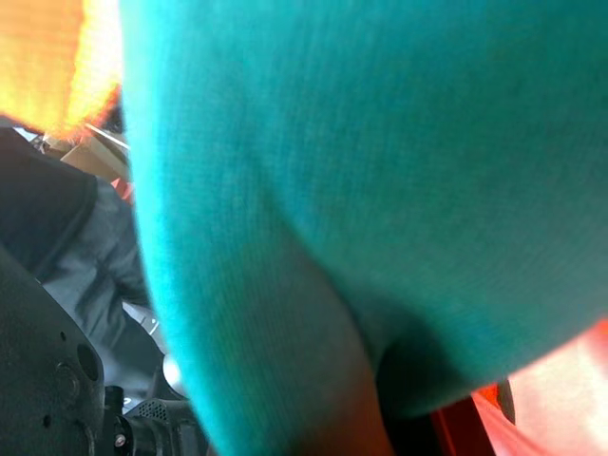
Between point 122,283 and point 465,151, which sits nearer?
point 465,151

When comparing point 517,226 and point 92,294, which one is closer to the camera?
point 517,226

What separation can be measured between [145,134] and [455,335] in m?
0.055

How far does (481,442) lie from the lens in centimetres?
6.6

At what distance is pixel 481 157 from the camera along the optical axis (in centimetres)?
4.9

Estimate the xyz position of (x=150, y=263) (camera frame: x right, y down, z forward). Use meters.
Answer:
(-0.021, 0.005, 0.053)

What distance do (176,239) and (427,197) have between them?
0.034m

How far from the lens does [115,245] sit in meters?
0.649

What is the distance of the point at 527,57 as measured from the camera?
0.146ft

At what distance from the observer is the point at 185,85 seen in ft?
0.149

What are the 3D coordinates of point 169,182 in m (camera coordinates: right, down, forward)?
(-0.017, -0.006, 0.049)

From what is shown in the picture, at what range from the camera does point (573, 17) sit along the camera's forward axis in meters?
0.043

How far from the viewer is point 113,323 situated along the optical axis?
0.629 m

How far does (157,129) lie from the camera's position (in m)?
0.047

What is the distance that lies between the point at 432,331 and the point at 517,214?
23mm

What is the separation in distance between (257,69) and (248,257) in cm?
2.4

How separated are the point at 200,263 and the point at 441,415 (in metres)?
0.051

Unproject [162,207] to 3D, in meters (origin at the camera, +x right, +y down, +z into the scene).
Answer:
(-0.018, -0.003, 0.049)

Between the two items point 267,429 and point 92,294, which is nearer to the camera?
point 267,429

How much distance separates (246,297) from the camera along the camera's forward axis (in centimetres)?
5.1
